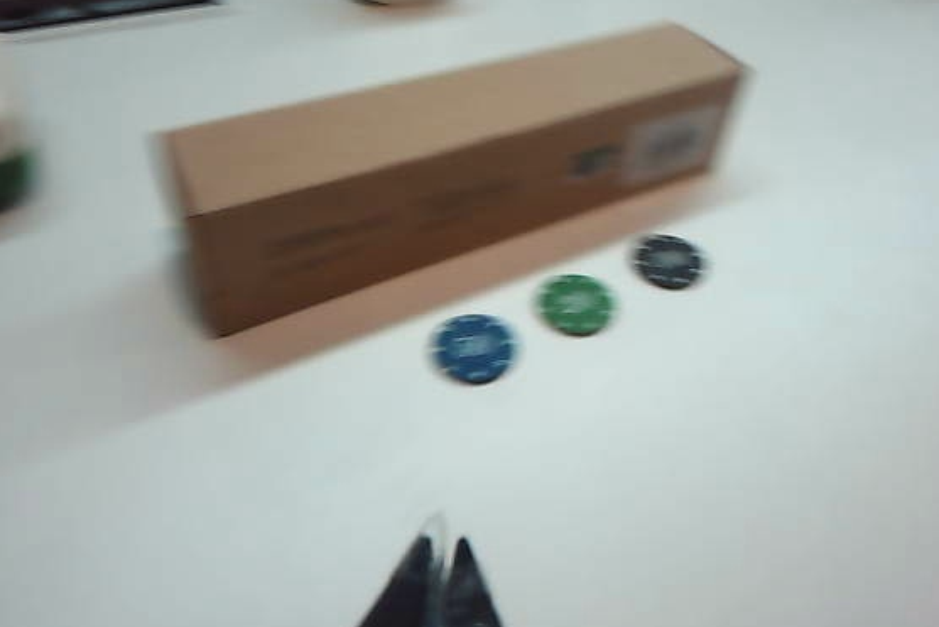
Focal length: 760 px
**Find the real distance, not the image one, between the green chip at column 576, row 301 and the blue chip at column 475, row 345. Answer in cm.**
~5.7 cm

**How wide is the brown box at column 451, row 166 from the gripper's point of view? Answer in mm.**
~87 mm

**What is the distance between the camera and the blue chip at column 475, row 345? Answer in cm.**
~34.2 cm

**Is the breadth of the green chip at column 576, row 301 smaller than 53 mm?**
yes

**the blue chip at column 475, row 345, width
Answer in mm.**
~38 mm

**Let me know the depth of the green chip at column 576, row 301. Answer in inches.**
~14.5 in

